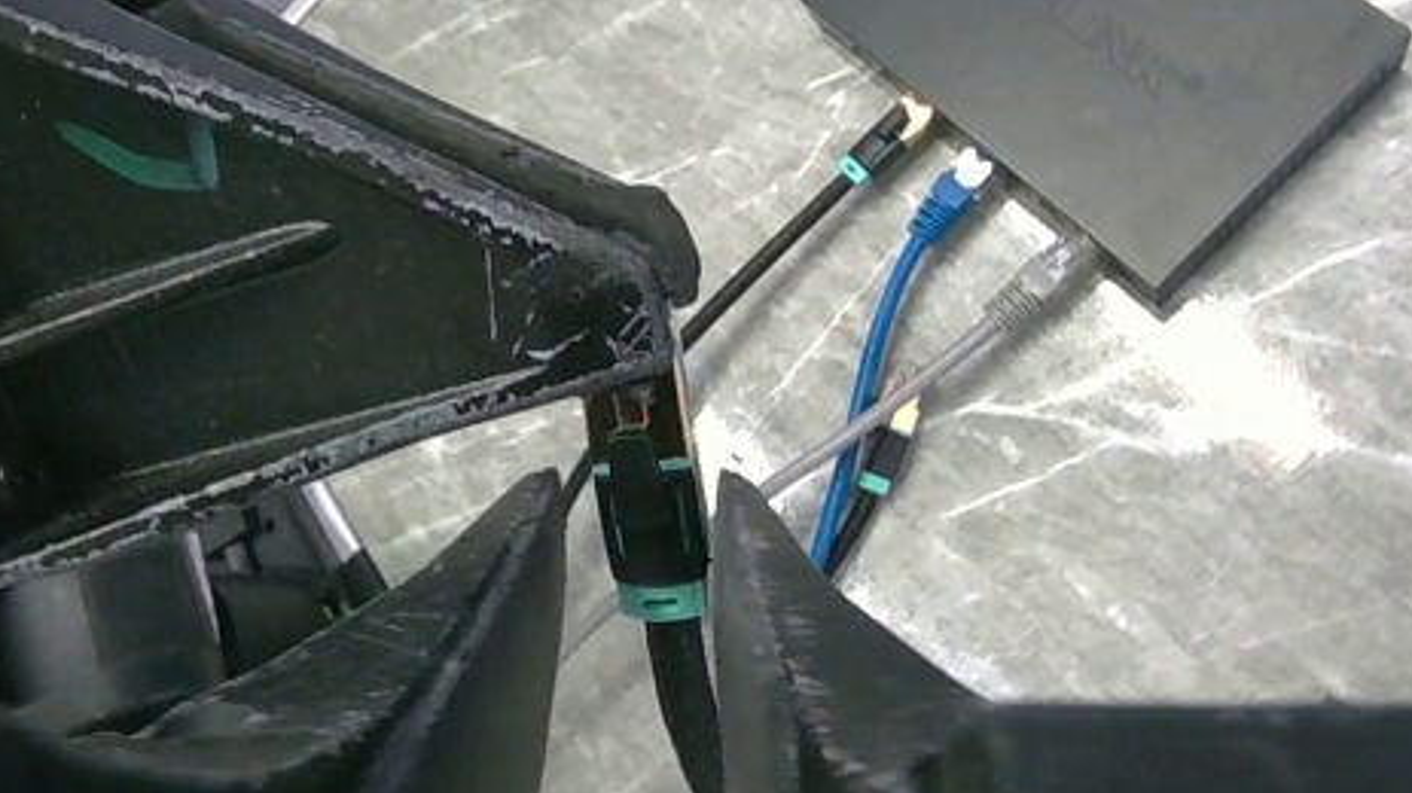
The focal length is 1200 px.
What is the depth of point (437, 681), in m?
0.085
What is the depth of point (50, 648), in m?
0.347
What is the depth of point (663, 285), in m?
0.125
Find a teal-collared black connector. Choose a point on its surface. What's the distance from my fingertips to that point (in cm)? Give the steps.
Where the fingertips would meet: at (631, 505), depth ≈ 14.9 cm
Teal-collared black connector: at (641, 477), depth ≈ 13.5 cm
Ahead = object depth - fingertip depth = 13.5 - 14.9 = -1.4 cm
Right of the fingertips ≈ 0.2 cm
Down from the fingertips ≈ -0.5 cm
Straight-line distance = √(ahead² + right² + down²) = √((-1.4)² + 0.2² + (-0.5)²) = 1.5 cm
